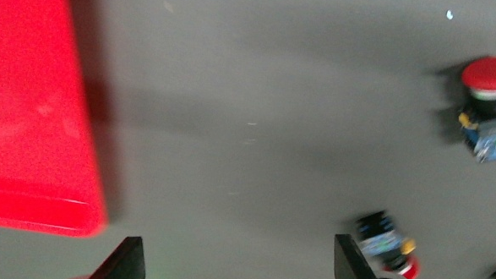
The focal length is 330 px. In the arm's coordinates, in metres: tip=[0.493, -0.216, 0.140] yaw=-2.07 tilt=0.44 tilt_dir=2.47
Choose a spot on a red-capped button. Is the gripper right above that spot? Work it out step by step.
Red-capped button: pixel (488, 73)
Spot straight below the gripper: (261, 122)
Gap right in the picture ≈ 0.167 m
Gap up in the picture ≈ 0.053 m
Picture right, in the arm's axes = (cos(yaw), sin(yaw)) = (cos(-2.07), sin(-2.07)) = (-0.479, -0.878)
Picture up, in the arm's axes = (-sin(yaw), cos(yaw)) = (0.878, -0.479)
Move = gap right × picture right + gap up × picture up = 0.167 × (-0.479, -0.878) + 0.053 × (0.878, -0.479) = (-0.033, -0.172) m
Goal = tip + move = (0.493, -0.216) + (-0.033, -0.172) = (0.460, -0.388) m
Length of the move = √((-0.033)² + (-0.172)²) = 0.175 m
Lined up (within 0.02 m)? 0.175 ≥ 0.02, so no
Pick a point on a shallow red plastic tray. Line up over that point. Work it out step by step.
Shallow red plastic tray: pixel (43, 176)
Spot straight below the gripper: (261, 122)
Gap right in the picture ≈ -0.231 m
Gap up in the picture ≈ -0.070 m
Picture right, in the arm's axes = (cos(yaw), sin(yaw)) = (cos(-2.07), sin(-2.07)) = (-0.479, -0.878)
Picture up, in the arm's axes = (-sin(yaw), cos(yaw)) = (0.878, -0.479)
Move = gap right × picture right + gap up × picture up = -0.231 × (-0.479, -0.878) + (-0.070) × (0.878, -0.479) = (0.049, 0.236) m
Goal = tip + move = (0.493, -0.216) + (0.049, 0.236) = (0.542, 0.020) m
Length of the move = √(0.049² + 0.236²) = 0.241 m
Already lined up (within 0.02 m)? 0.241 ≥ 0.02, so no
